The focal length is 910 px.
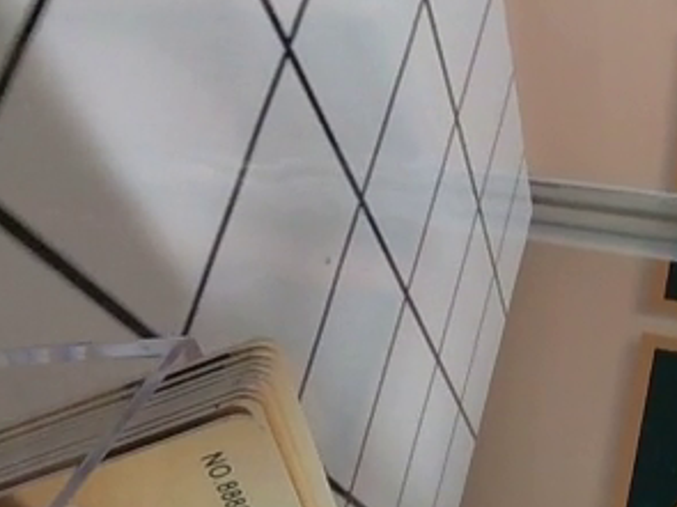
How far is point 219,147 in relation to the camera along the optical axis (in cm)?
24.1

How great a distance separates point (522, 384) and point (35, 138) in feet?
2.164

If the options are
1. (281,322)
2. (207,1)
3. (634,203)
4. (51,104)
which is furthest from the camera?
(634,203)

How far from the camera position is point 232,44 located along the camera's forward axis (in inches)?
9.39

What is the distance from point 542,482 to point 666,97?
0.307 meters

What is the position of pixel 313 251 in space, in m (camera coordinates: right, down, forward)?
(-0.010, -0.001, 0.322)

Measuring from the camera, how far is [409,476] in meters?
0.522

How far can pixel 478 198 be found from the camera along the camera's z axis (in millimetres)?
570

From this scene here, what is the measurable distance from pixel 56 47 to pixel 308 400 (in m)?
0.201

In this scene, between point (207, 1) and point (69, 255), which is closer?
point (69, 255)

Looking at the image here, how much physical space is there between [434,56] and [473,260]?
19.2cm

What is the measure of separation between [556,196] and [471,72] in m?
0.337

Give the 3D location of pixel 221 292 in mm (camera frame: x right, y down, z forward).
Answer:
(-34, 11, 257)

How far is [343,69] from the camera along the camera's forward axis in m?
0.319

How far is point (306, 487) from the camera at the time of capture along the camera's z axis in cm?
12.6

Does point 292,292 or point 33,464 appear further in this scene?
point 292,292

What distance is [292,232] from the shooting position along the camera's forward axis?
30.0 cm

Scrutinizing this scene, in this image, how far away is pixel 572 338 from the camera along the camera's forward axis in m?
0.791

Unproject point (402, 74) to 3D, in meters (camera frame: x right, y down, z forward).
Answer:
(0.026, -0.074, 0.383)

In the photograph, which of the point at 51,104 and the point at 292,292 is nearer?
the point at 51,104

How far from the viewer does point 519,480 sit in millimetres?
750

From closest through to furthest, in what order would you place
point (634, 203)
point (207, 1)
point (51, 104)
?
point (51, 104) → point (207, 1) → point (634, 203)

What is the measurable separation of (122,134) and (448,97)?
289 mm
